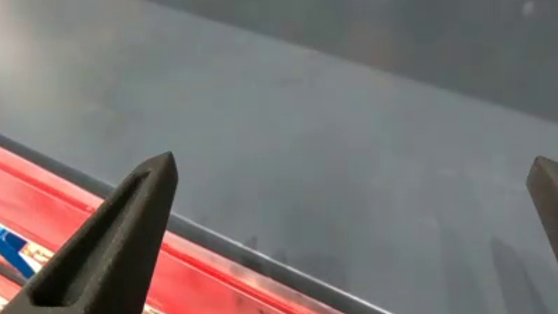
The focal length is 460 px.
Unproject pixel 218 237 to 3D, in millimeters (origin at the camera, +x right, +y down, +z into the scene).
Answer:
(-27, 36, 205)

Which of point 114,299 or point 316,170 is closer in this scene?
point 114,299

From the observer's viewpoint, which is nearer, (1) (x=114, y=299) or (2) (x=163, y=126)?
(1) (x=114, y=299)

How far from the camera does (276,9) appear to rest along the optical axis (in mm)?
325

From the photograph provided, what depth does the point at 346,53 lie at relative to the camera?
0.954 ft

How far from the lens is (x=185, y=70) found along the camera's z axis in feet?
0.934

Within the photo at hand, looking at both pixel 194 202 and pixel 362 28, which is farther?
pixel 362 28

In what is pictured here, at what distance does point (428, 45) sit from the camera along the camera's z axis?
29.3 centimetres

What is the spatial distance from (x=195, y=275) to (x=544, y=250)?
0.156 m

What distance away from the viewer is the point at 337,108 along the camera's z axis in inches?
10.21

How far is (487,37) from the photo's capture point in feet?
0.970

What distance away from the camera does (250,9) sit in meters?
0.327

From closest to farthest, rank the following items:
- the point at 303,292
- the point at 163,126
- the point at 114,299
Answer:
the point at 114,299
the point at 303,292
the point at 163,126

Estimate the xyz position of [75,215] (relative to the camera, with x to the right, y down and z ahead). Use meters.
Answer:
(-0.097, 0.028, 0.227)

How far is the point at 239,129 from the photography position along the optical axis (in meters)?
0.252

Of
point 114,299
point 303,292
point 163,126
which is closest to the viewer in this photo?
point 114,299

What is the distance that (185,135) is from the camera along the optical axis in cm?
24.9

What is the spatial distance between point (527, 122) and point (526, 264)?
90 millimetres

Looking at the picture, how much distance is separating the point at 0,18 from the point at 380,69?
256 millimetres

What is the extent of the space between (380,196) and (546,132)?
0.104 meters

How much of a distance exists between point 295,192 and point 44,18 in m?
0.225

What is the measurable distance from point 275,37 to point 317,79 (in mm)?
49

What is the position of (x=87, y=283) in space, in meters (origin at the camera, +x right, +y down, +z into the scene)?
(-0.033, 0.022, 0.081)
